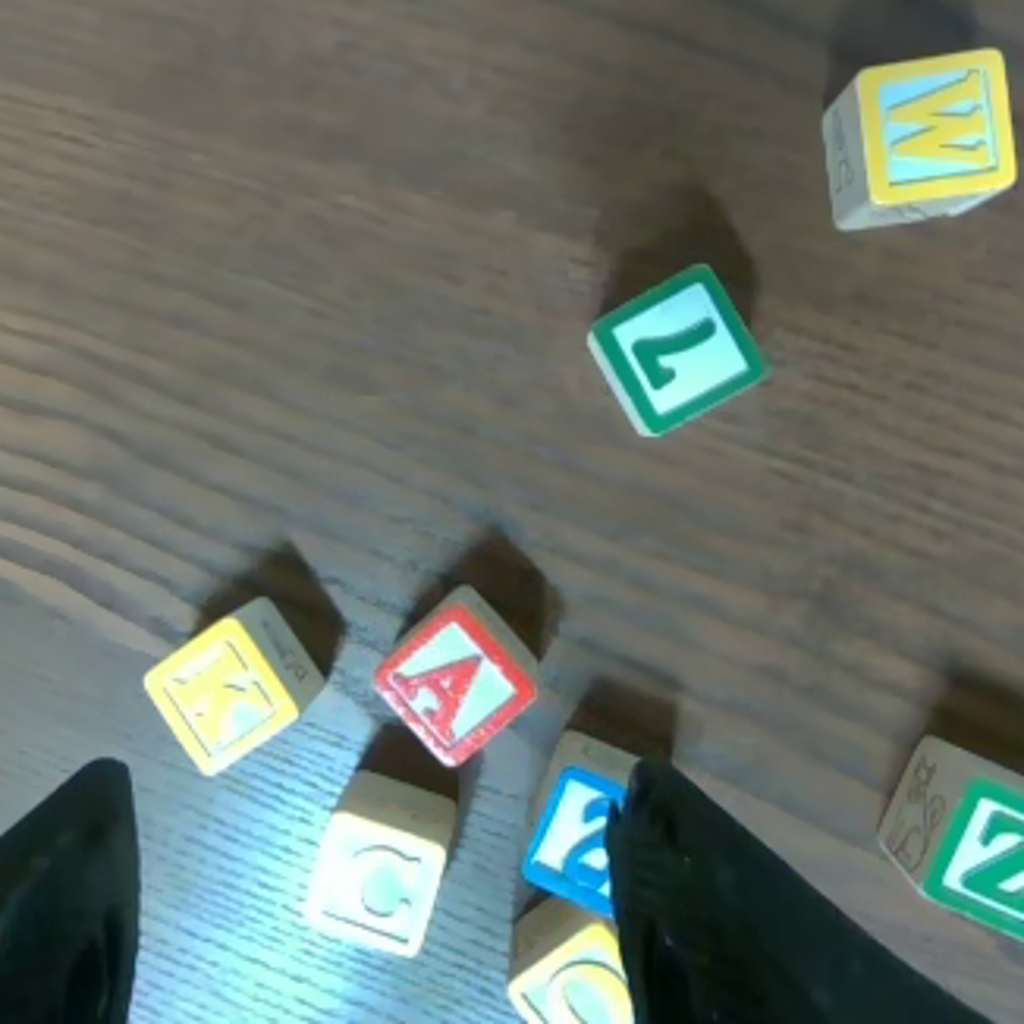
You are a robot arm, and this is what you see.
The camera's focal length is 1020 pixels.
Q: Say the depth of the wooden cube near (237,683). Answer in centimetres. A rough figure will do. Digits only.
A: 25
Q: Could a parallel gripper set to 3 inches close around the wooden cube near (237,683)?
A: Yes
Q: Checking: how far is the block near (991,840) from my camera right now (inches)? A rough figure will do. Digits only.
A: 9
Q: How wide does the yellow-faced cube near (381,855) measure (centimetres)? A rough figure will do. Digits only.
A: 3
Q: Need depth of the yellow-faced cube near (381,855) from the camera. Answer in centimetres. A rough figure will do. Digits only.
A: 24
